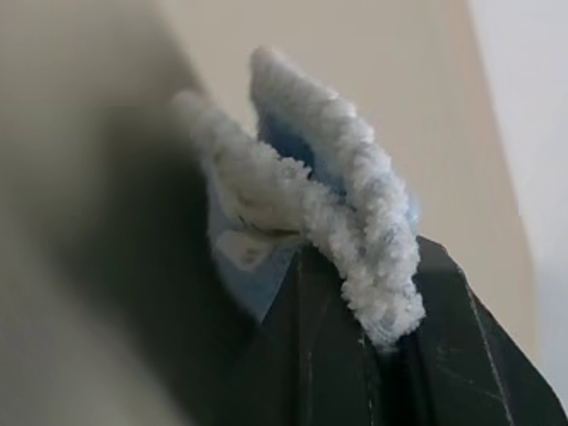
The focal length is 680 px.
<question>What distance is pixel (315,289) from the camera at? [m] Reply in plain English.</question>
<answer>The range from the camera to pixel (315,289) is 0.071 metres.</answer>
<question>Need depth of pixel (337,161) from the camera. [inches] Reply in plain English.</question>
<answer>The distance from the camera to pixel (337,161) is 3.2 inches.</answer>
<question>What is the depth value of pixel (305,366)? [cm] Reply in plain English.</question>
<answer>The camera is separated from pixel (305,366) by 6.4 centimetres.</answer>
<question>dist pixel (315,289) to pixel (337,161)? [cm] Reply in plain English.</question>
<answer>The Euclidean distance from pixel (315,289) to pixel (337,161) measures 1.8 centimetres.</answer>
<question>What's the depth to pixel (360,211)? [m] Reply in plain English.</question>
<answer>The distance between the lens and pixel (360,211) is 0.076 metres.</answer>
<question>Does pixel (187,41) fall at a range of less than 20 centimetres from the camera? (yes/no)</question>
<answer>yes</answer>
